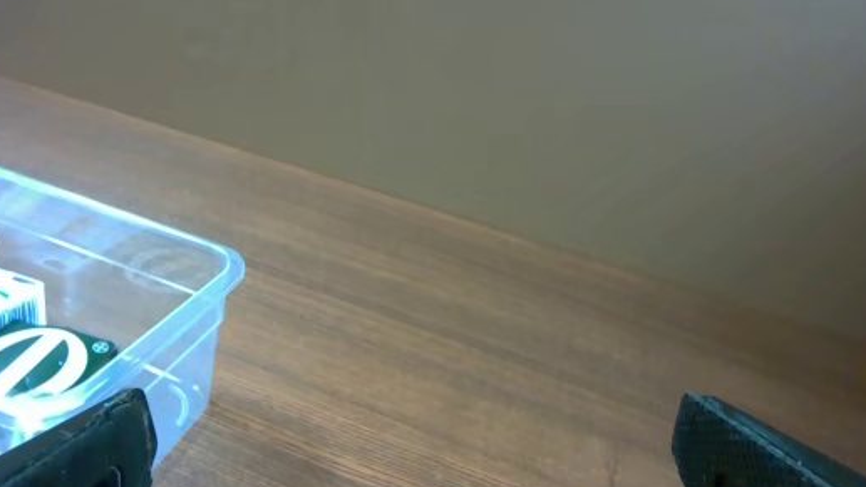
1. depth from camera for the container seen at (138, 278)
Answer in a sentence.
I'd say 32.4 cm.
2. Lateral shift needed to align the end effector with the container seen at (138, 278)? Tell me briefly.
17.6 cm left, approximately.
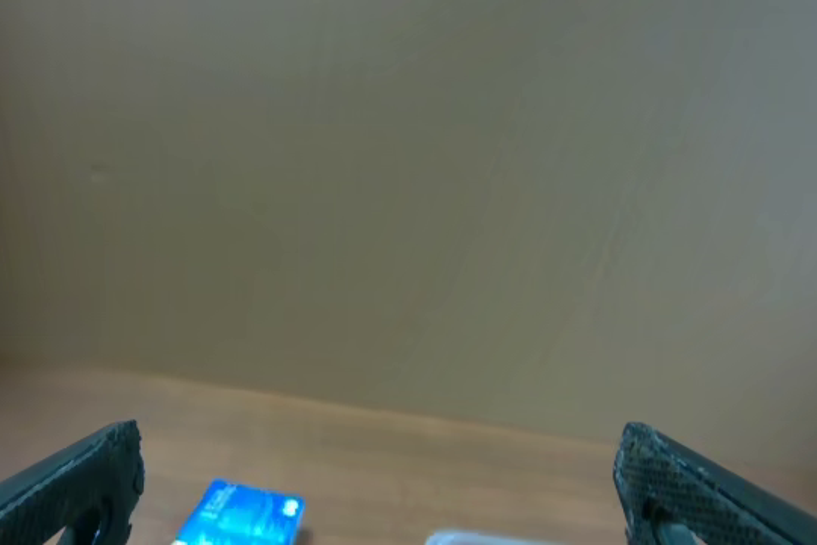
3. depth from camera for the blue box seen at (245, 515)
Answer in a sentence.
I'd say 39.7 cm.
4. Lateral shift needed to align the end effector with the blue box seen at (245, 515)? Tell me briefly.
11.2 cm left, approximately.
